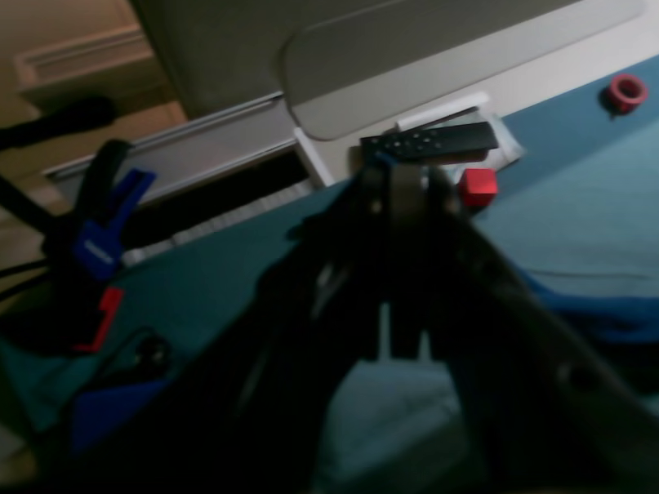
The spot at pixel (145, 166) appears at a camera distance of forty-seven centimetres.
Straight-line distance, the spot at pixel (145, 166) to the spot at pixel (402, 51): thirty-one centimetres.
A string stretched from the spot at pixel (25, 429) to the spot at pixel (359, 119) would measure forty-two centimetres.
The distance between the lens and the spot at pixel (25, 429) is forty centimetres.
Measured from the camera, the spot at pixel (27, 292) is forty-five centimetres away.
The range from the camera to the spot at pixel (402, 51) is fifty-two centimetres.
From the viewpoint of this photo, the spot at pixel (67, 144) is fifty-two centimetres away.
